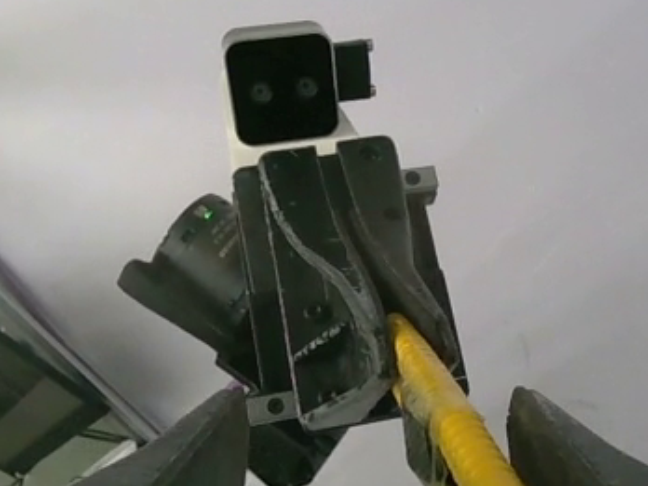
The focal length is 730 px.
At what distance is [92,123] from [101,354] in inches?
10.39

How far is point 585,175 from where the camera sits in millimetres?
717

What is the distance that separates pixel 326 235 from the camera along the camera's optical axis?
247mm

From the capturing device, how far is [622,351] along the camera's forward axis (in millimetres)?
759

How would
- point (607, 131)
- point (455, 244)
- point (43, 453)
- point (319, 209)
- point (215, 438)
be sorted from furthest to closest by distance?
1. point (43, 453)
2. point (455, 244)
3. point (607, 131)
4. point (319, 209)
5. point (215, 438)

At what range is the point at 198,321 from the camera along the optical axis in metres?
0.36

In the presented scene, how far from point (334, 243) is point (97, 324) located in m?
0.67

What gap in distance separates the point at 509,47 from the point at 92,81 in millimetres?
410

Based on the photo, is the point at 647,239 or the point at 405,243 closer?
the point at 405,243

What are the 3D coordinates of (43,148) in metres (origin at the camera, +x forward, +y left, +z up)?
(0.792, 0.289, 0.096)

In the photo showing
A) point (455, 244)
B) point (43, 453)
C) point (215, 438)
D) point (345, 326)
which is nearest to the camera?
point (215, 438)

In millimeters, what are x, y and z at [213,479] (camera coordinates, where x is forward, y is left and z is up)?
(117, 18, -39)

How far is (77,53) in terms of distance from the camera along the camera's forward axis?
756 millimetres

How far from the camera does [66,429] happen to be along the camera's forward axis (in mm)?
792

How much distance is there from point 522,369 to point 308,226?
59.7 centimetres

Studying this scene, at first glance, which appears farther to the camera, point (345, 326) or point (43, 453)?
point (43, 453)

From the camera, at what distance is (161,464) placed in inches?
3.97

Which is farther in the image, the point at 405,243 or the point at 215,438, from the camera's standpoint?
the point at 405,243

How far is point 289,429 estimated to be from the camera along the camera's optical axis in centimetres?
35.9

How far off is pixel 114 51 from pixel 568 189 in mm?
468

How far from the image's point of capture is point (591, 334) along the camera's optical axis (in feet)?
2.50

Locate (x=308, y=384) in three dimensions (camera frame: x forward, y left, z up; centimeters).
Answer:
(24.3, 0.5, -4.8)

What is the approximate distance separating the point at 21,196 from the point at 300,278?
63.8 cm
